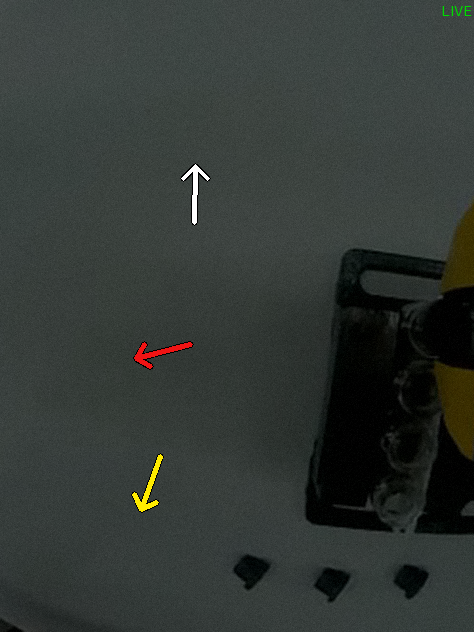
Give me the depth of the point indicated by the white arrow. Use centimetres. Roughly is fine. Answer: The depth is 21cm.
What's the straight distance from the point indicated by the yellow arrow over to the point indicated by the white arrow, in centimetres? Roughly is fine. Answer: About 19cm, straight-line.
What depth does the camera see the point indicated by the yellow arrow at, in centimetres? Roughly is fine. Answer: I'd estimate 21cm.
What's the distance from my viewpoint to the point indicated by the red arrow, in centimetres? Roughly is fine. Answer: The camera is 21cm from the point indicated by the red arrow.
